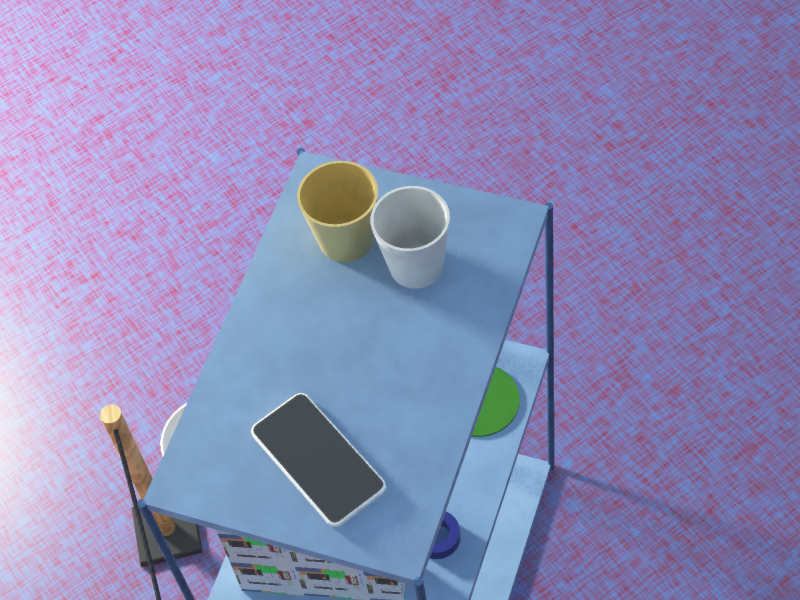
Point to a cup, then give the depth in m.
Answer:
(339,204), 1.797 m

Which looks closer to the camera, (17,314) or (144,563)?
(144,563)

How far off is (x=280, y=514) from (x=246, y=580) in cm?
29.7

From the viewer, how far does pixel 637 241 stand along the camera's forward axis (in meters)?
2.543

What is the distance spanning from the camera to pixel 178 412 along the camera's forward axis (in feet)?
7.869

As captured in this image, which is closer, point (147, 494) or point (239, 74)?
point (147, 494)

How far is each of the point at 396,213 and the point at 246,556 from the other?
0.428m

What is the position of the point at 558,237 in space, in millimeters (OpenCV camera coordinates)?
(249, -98, 2559)

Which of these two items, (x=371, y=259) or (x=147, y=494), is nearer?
(x=147, y=494)

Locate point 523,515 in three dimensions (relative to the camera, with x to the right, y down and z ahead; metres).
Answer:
(0.174, 0.304, 2.293)

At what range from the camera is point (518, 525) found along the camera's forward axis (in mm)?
2285

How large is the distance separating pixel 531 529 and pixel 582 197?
0.583m

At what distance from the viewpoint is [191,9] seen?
2886mm

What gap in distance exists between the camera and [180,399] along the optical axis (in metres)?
2.458

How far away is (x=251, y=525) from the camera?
162.4 centimetres

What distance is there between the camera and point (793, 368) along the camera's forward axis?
240.0 cm

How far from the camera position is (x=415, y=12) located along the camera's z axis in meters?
2.838

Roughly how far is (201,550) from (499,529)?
42.4cm
